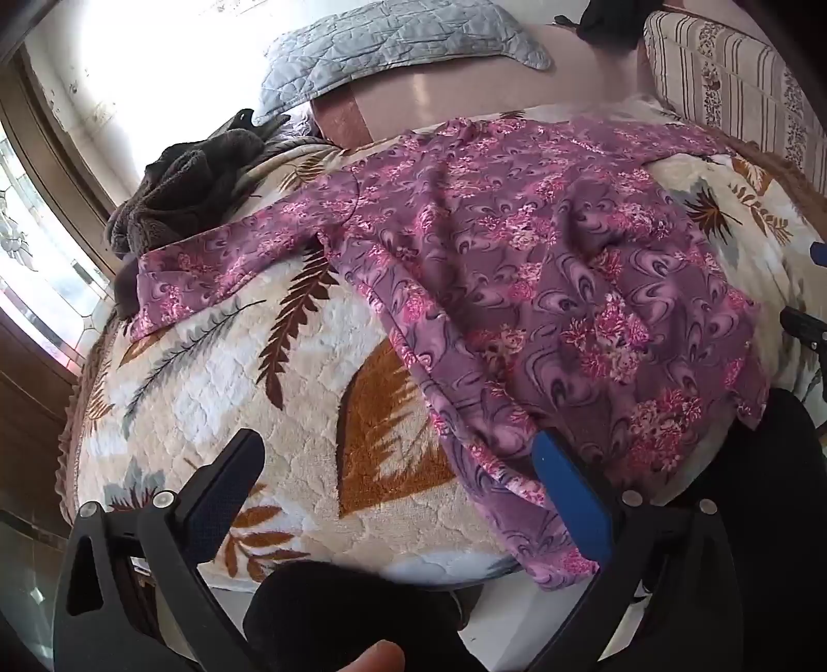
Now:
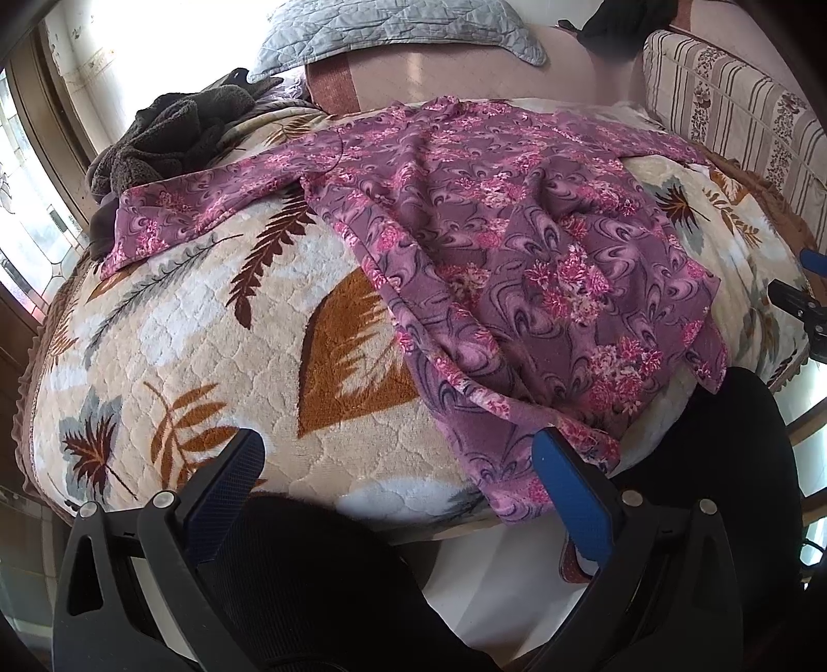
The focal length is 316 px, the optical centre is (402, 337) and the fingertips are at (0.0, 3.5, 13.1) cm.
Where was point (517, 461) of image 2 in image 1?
[554, 536]
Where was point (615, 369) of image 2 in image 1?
[655, 425]
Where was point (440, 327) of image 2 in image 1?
[474, 410]
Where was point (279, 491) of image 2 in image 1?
[322, 560]
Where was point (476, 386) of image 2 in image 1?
[512, 475]
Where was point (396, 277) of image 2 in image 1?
[425, 354]
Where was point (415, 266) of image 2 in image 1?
[444, 342]
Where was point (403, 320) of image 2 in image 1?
[437, 405]
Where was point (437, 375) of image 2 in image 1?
[473, 461]
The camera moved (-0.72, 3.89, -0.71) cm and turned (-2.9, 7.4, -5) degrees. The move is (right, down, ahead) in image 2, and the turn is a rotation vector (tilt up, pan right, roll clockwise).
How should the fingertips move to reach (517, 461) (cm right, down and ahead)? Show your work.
Same point in image 1: (554, 536)
Lens distortion: too large to triangulate
Depth: about 14.9 cm
Right of the camera: about 6.1 cm
Down from the camera: about 6.6 cm
From the fingertips = (right, down, depth) - fingertips = (6.1, 6.6, 14.9) - (0.0, 3.5, 13.1) = (6.1, 3.1, 1.8) cm
Is that point where the fingertips would close? no
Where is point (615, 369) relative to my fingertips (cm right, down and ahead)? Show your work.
Same point in image 1: (655, 425)
Lens distortion: too large to triangulate
Depth: about 17.3 cm
Right of the camera: about 14.1 cm
Down from the camera: about 2.1 cm
From the fingertips = (right, down, depth) - fingertips = (14.1, 2.1, 17.3) - (0.0, 3.5, 13.1) = (14.1, -1.4, 4.2) cm
Is that point where the fingertips would close? no
